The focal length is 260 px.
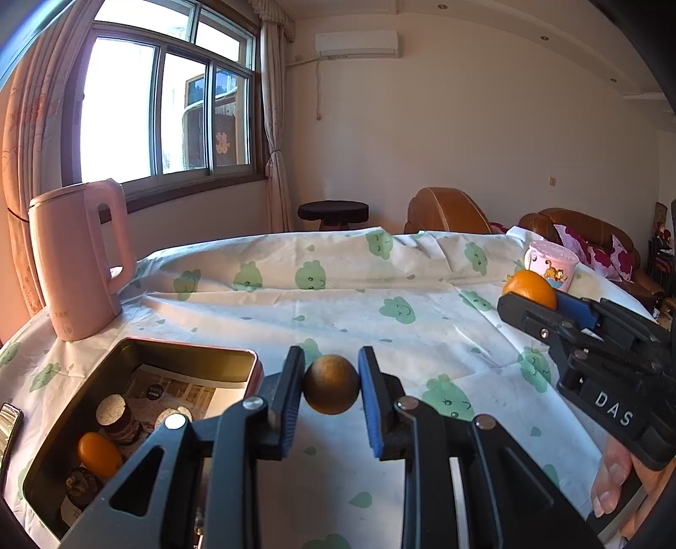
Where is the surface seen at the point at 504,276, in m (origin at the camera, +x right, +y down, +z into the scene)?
(0.314, -0.022, 0.391)

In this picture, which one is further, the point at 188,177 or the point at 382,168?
the point at 382,168

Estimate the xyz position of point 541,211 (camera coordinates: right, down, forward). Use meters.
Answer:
(2.160, -0.793, 1.903)

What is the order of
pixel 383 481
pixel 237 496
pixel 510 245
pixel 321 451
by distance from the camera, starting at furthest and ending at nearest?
pixel 510 245 → pixel 321 451 → pixel 383 481 → pixel 237 496

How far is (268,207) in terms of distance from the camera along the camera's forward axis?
88.50 inches

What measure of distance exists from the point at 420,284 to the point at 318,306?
0.160 meters

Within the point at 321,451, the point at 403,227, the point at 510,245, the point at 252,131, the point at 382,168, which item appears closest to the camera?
the point at 321,451

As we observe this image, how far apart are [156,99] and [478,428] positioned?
1666 mm

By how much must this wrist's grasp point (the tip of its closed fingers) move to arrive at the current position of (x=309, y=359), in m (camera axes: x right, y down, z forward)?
(-0.020, 0.032, 0.108)

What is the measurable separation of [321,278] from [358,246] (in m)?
0.079

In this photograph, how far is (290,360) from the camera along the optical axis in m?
0.106

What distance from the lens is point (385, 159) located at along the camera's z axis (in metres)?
2.175

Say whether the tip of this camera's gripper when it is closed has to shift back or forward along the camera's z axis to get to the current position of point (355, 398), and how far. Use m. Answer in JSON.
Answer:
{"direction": "back", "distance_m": 0.024}

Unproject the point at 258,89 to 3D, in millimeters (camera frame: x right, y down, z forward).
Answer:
(-640, -1784, 1731)

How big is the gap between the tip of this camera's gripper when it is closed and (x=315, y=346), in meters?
0.124

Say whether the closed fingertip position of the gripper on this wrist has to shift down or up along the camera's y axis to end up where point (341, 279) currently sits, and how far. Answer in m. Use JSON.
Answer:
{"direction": "up", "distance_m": 0.049}

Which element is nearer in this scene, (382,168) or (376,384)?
(376,384)

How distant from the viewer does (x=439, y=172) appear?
6.923 ft

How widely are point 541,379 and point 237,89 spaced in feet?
8.325

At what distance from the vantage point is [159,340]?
18.8 centimetres

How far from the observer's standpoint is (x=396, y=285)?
0.373 meters

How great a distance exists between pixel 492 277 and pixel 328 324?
30.4 centimetres

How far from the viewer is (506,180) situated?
6.397ft

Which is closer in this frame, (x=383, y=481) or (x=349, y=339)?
(x=383, y=481)

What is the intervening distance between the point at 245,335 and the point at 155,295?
190 millimetres

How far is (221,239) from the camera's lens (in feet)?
5.489

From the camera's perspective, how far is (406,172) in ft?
7.172
